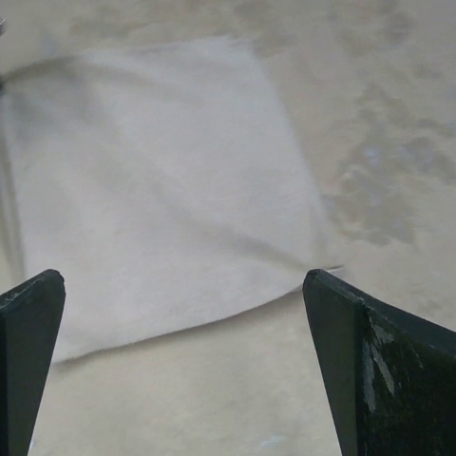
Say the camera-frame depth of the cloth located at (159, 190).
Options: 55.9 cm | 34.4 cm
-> 34.4 cm
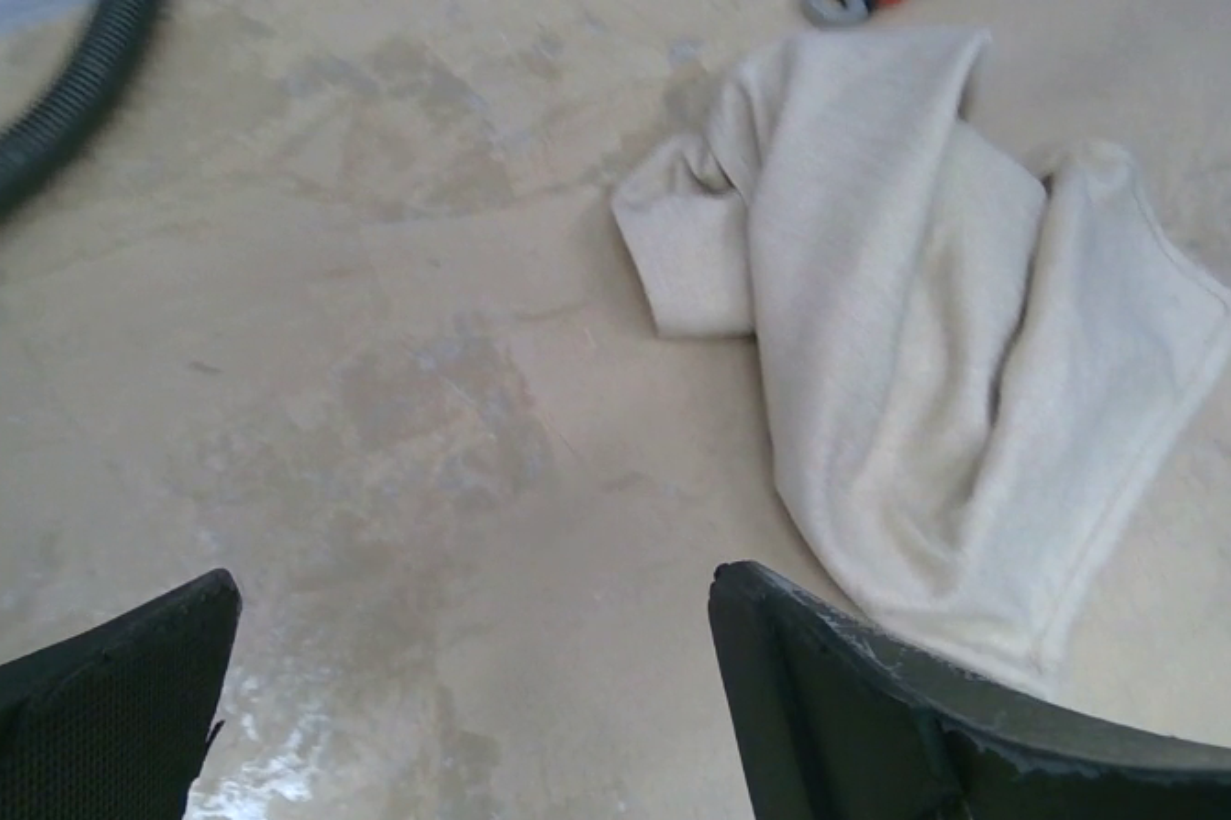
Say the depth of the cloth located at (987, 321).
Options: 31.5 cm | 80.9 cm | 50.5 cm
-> 31.5 cm
